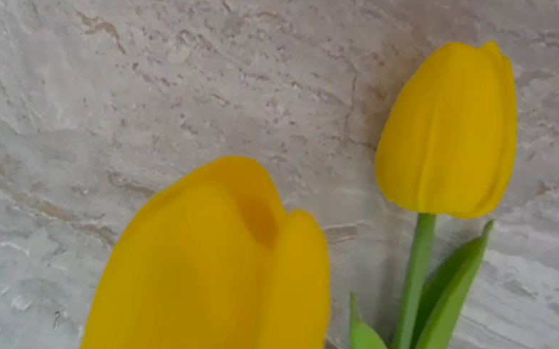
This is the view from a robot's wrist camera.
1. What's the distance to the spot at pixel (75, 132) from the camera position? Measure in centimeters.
12.9 centimeters.
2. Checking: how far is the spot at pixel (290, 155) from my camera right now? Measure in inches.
5.9 inches.
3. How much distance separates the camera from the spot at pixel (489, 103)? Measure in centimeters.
13.4 centimeters.
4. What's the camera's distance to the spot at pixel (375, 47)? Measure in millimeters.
154 millimeters.
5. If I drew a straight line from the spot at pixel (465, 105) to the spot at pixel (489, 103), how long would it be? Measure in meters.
0.006 meters.
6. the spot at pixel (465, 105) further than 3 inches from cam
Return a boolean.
True
